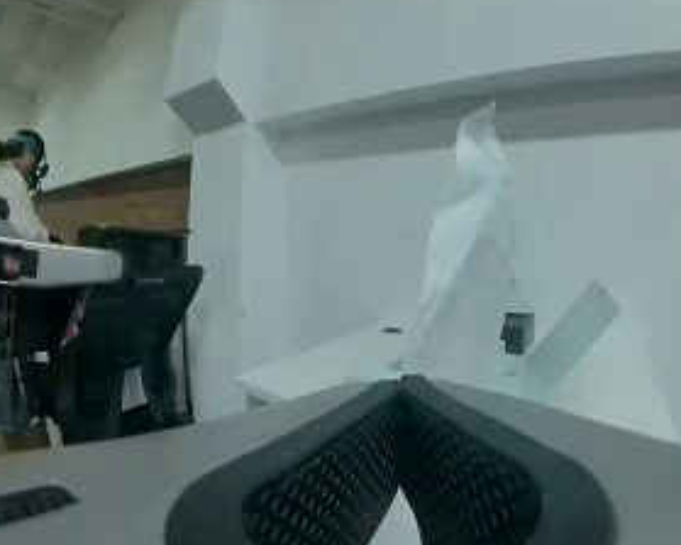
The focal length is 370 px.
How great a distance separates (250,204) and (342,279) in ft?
1.507

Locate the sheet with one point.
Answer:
(467, 230)

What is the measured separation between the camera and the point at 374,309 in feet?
4.198

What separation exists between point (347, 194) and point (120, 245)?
75.5 centimetres

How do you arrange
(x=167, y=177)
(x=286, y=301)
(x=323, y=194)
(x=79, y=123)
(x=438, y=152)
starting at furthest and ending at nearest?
(x=79, y=123) → (x=167, y=177) → (x=286, y=301) → (x=323, y=194) → (x=438, y=152)

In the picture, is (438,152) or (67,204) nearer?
(438,152)

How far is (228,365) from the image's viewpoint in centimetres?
151.0

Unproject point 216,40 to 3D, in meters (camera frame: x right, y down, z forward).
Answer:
(-0.509, -0.862, 1.238)

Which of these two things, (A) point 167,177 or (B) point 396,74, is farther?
(A) point 167,177

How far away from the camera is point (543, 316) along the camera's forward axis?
93.7cm

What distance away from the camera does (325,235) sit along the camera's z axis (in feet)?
4.551

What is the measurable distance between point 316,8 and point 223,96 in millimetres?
483

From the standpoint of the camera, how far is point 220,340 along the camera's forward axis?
152.1 centimetres

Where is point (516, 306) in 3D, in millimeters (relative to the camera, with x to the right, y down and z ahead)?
(489, 110, 982)

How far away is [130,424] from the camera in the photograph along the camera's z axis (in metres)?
1.283

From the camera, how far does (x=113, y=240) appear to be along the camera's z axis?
1.038 m

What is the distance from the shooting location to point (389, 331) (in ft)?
3.733

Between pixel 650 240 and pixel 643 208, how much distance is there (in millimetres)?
84
